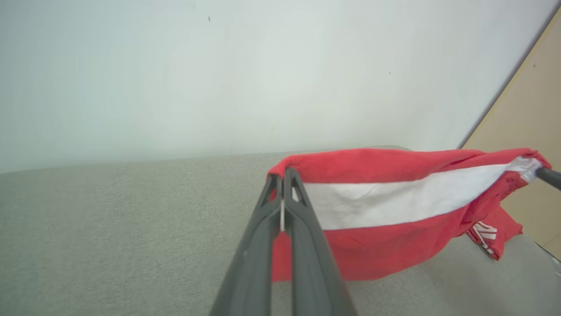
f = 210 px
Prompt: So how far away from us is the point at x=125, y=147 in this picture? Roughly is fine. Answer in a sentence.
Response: From the lens, the point at x=125, y=147 is about 47 centimeters away.

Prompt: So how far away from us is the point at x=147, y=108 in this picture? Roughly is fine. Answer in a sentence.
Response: From the lens, the point at x=147, y=108 is about 45 centimeters away.

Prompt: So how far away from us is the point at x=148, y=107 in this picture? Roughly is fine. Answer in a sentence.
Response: From the lens, the point at x=148, y=107 is about 45 centimeters away.

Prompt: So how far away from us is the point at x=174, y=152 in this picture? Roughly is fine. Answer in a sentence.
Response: From the lens, the point at x=174, y=152 is about 53 centimeters away.

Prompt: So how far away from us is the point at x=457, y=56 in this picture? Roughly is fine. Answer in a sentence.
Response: From the lens, the point at x=457, y=56 is about 74 centimeters away.

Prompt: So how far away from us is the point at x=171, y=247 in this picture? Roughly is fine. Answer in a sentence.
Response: From the lens, the point at x=171, y=247 is about 26 centimeters away.

